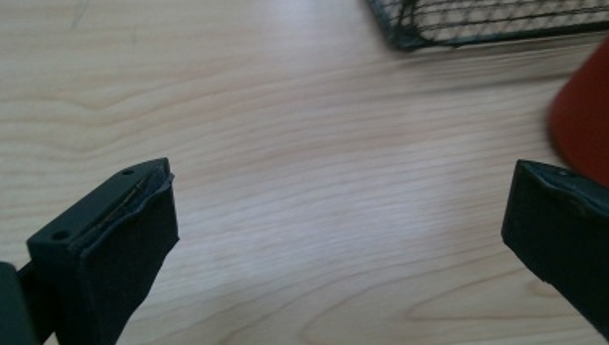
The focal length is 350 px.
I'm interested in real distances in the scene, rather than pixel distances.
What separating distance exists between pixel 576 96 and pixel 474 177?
58 millimetres

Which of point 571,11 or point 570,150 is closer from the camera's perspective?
point 570,150

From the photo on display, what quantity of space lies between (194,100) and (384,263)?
121mm

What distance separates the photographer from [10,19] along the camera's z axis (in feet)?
0.671

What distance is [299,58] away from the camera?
0.194 metres

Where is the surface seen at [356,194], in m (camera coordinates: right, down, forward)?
(0.023, 0.010, 0.154)

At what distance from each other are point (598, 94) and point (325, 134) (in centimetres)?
11.7

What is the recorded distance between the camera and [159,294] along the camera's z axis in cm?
13.1

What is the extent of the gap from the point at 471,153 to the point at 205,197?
126 millimetres

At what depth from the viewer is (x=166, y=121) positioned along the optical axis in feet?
0.558

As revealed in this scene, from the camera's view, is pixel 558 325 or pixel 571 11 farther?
pixel 571 11

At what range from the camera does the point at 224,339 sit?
4.90 inches

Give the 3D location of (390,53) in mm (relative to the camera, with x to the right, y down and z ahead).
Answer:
(50, -69, 198)

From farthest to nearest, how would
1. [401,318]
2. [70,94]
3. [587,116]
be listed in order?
[70,94] > [587,116] > [401,318]

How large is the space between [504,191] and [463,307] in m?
0.058

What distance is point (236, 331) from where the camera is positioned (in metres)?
0.126

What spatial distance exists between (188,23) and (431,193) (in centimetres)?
16.9

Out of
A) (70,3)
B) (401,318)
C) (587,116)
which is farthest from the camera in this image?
(70,3)

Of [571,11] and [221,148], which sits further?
[571,11]

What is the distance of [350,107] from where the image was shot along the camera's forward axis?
0.178 m

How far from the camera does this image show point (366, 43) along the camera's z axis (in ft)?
0.660

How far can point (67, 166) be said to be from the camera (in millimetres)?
156

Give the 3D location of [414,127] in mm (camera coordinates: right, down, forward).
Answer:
(55, -22, 173)
